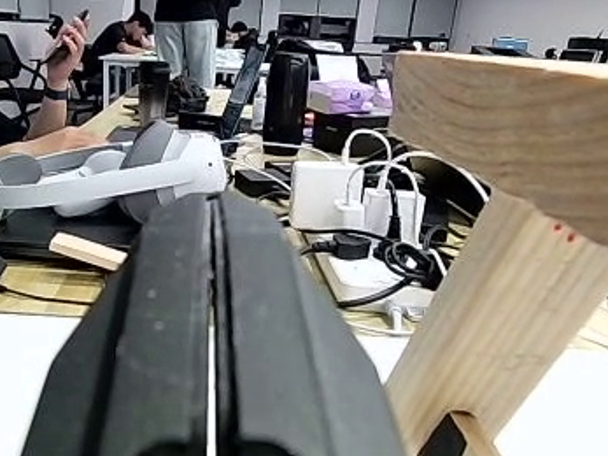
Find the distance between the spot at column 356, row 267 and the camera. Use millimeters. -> 550mm, roughly.
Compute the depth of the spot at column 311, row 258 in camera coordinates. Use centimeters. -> 60.0cm.
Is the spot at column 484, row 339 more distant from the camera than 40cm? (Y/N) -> N
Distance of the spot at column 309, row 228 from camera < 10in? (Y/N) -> N
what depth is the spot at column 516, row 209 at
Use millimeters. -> I'd estimate 169mm.
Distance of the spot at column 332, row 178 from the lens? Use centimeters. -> About 60.2cm from the camera.
